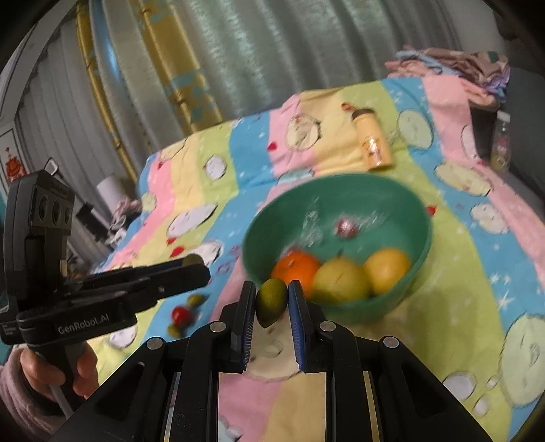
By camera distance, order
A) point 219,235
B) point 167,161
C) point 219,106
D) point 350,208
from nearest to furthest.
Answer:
point 350,208
point 219,235
point 167,161
point 219,106

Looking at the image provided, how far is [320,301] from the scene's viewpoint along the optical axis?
163mm

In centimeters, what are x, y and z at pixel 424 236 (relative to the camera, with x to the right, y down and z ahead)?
(14.0, 0.3, 15.4)

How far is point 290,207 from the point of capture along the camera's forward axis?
297 millimetres

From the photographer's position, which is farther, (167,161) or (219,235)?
(167,161)

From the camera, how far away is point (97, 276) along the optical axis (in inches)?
5.15

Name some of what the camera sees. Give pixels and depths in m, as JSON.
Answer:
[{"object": "small green fruit", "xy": [270, 303], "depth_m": 0.107}, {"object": "yellow fruit", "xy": [387, 269], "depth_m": 0.167}, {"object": "yellow pear", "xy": [341, 279], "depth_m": 0.158}, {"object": "green bowl", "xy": [402, 201], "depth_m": 0.214}, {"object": "wrapped red candy", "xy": [346, 226], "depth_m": 0.270}, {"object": "yellow bear bottle", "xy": [373, 139], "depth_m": 0.375}]

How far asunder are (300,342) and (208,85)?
3.719 feet

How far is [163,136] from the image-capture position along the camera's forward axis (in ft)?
3.217

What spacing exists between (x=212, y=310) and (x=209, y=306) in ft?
0.034

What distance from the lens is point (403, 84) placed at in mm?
367

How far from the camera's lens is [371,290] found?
16.8 centimetres

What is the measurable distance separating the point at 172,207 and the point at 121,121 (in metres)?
0.762

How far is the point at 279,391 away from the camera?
0.509 feet

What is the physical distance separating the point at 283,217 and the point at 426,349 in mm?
243

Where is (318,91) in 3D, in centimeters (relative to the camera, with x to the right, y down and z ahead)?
(12.1, -35.8, 43.6)

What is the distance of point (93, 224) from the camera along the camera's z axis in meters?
1.108

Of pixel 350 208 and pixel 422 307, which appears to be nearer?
pixel 422 307
